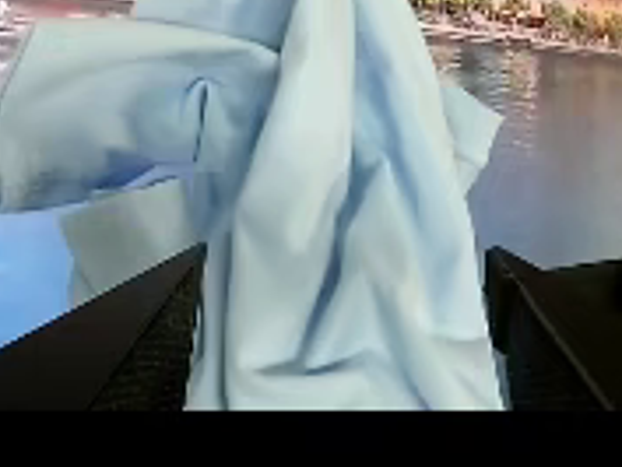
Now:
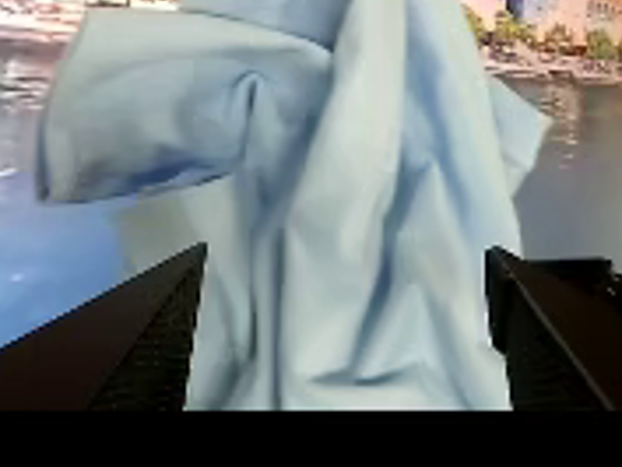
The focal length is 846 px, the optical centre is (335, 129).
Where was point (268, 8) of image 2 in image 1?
[218, 14]
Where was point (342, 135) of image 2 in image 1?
[289, 132]
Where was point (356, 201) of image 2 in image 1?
[306, 196]
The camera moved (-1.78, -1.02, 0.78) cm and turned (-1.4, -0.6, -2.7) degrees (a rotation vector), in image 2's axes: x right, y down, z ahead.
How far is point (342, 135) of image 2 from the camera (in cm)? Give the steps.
Same point in image 1: (289, 132)
Lens distortion: small
Without the rotation = (289, 132) rotated by (1.4, 0.6, 2.7) degrees = (298, 109)
Shift in x = 298 - 342 = -44 px
Pixels from centre = 298 - 335 = -37 px
Depth = (focal length · move right - pixels from centre · move ahead) / shift = (846 · (-1.78) - (-37) · 0.78) / (-44) = (-1505.88 - (-28.86)) / (-44) = -1477.02 / (-44) = 33.6 cm
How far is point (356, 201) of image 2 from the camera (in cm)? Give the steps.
Same point in image 1: (306, 196)
Lens distortion: small
Without the rotation = (306, 196) rotated by (1.4, 0.6, 2.7) degrees = (312, 174)
Shift in x = 312 - 356 = -44 px
Pixels from centre = 312 - 335 = -23 px
Depth = (focal length · move right - pixels from centre · move ahead) / shift = (846 · (-1.78) - (-23) · 0.78) / (-44) = (-1505.88 - (-17.94)) / (-44) = -1487.94 / (-44) = 33.8 cm
